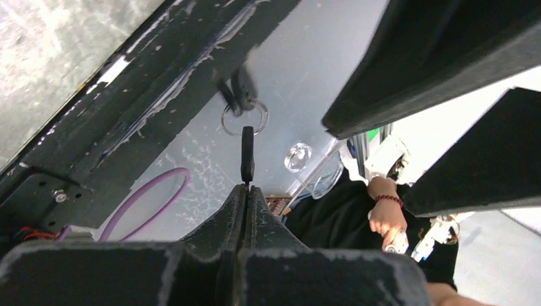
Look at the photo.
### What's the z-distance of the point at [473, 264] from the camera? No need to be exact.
220 centimeters

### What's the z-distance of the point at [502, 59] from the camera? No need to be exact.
7 centimeters

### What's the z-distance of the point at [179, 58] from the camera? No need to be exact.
32 centimeters

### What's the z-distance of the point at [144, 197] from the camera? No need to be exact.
39 centimeters

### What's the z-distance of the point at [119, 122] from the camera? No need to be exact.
31 centimeters

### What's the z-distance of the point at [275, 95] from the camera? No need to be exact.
47 centimeters

